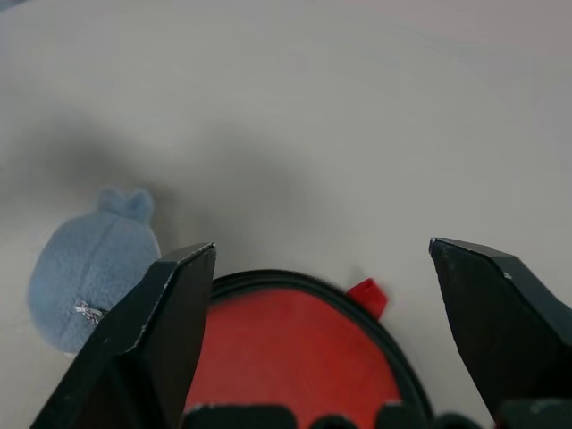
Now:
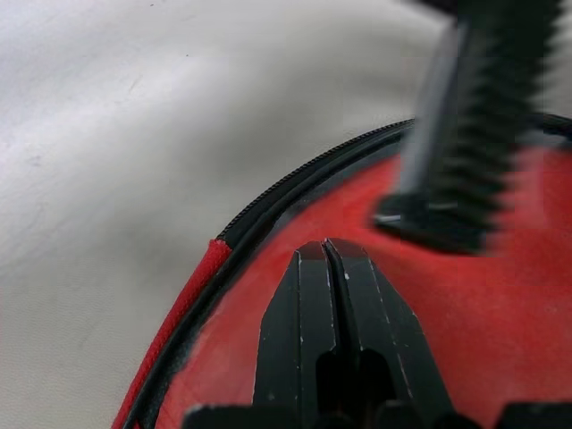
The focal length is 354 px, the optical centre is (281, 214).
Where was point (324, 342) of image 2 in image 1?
on the gripper
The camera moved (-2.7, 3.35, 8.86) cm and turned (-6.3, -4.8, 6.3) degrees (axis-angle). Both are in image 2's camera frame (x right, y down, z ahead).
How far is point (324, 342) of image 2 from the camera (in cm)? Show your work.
Match in image 1: it moves with the camera, so can't triangulate
Estimated depth ≈ 6.2 cm
